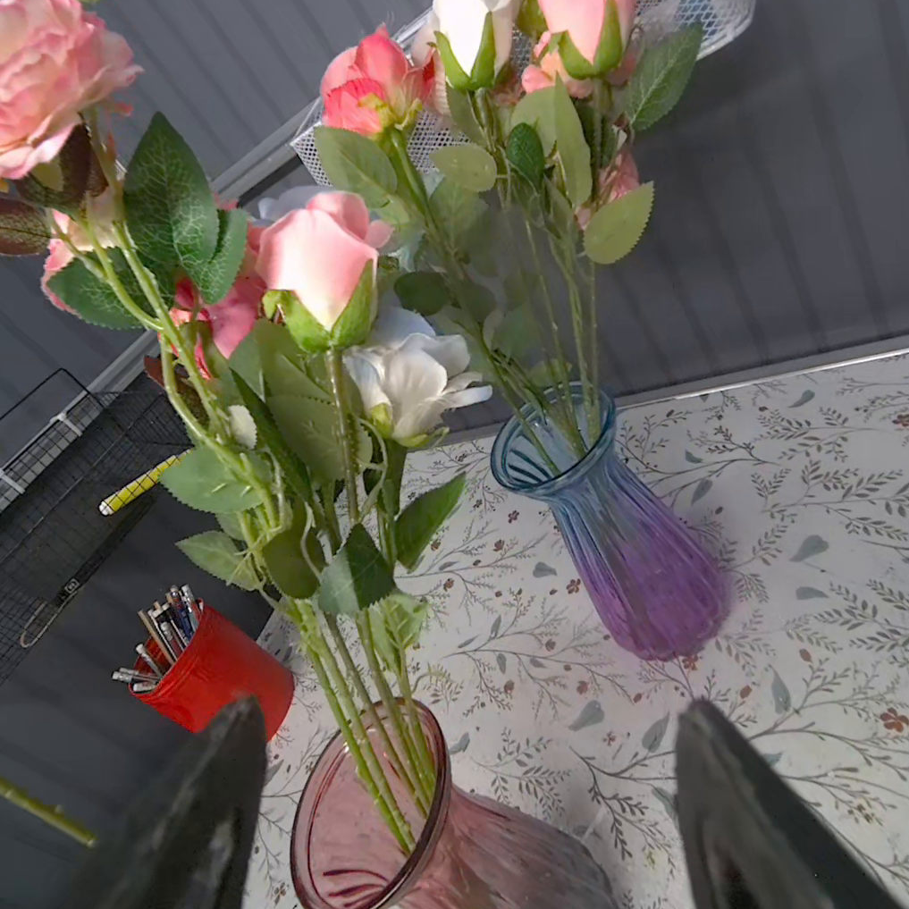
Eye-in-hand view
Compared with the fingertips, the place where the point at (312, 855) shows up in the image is lower.
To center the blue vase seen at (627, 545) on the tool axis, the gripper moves 12 centimetres to the right and 21 centimetres down.
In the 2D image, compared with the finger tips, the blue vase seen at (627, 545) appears higher.
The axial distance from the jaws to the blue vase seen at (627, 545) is 28 centimetres.
